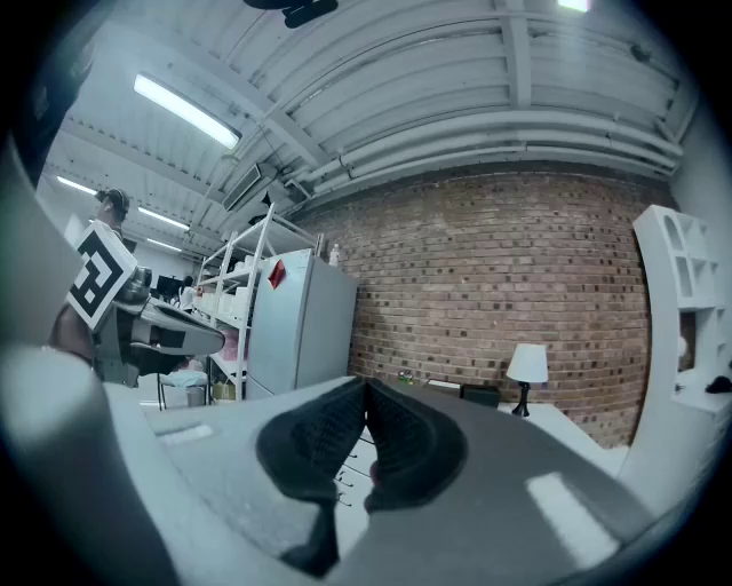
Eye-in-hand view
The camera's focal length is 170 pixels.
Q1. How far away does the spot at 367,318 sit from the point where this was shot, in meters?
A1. Estimated at 1.396 meters.

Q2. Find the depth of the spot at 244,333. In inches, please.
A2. Estimated at 43.3 inches.

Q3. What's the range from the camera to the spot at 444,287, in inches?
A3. Looks like 45.3 inches.

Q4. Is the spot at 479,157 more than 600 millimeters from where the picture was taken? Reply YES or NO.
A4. YES

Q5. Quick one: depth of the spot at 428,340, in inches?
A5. That's 44.2 inches.

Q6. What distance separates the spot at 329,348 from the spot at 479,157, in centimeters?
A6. Somewhere around 206.4 centimeters.

